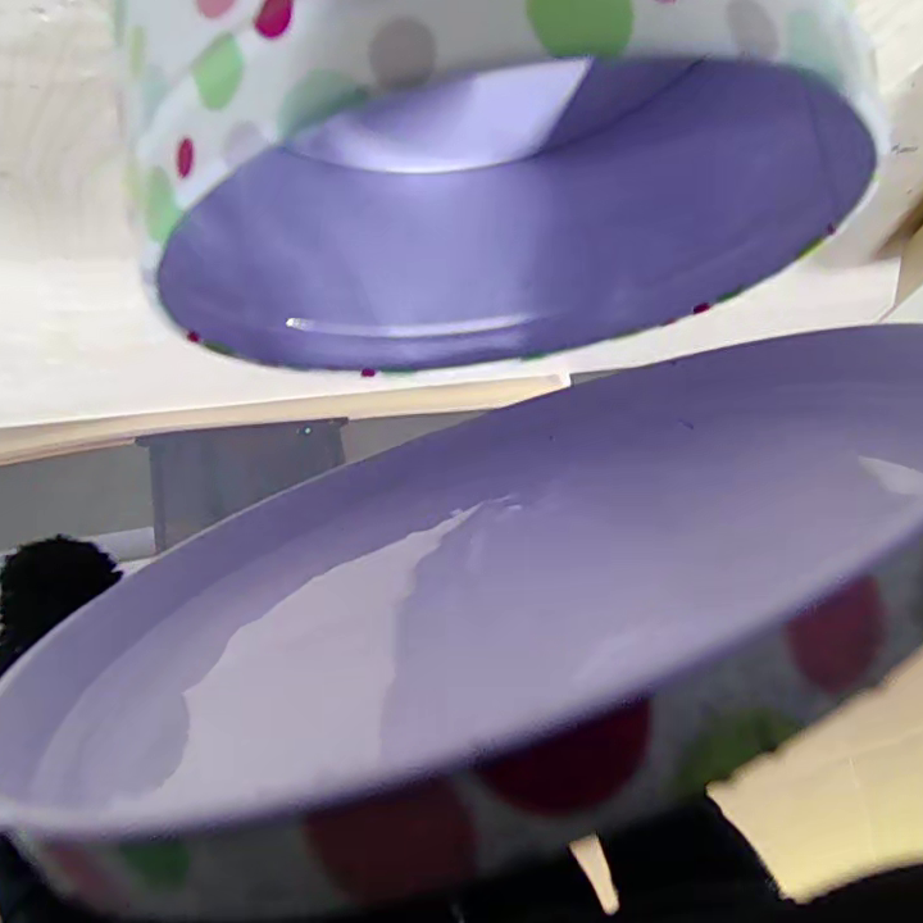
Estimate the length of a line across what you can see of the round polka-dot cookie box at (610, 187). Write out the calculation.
Physical span ≈ 11.7 cm
Opposite edges: (131, 187), (874, 187)
Span in pixels = 874 - 131 = 743 px
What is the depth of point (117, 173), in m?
0.192
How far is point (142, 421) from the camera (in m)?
0.433
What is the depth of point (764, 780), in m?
0.483
